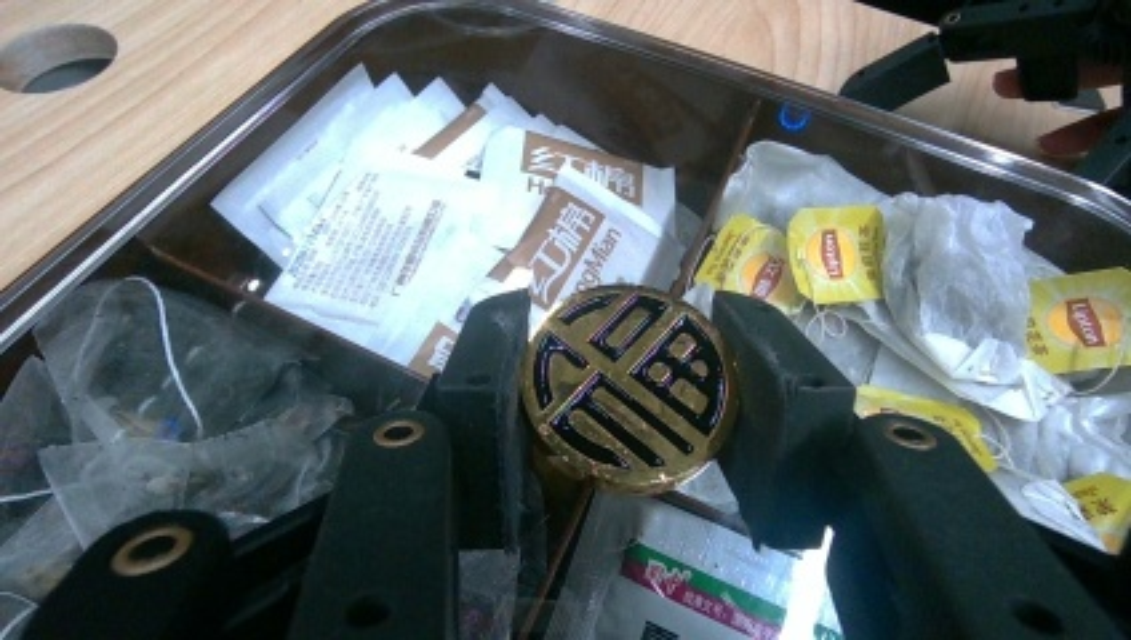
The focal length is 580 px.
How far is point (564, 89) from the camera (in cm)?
20.5
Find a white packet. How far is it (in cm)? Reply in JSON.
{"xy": [454, 148], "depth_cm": 19.5}
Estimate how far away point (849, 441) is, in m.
0.073
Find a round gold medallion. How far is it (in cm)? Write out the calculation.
Pixel: (630, 393)
Edge pixels: (586, 473), (673, 299)
Apparent span = sqrt((673 - 586)^2 + (473 - 299)^2) = 195 px
Real span ≈ 3.0 cm
Depth = focal length * real span / apparent span = 580 * 3.0 / 195 = 8.9 cm
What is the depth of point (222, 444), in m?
0.121
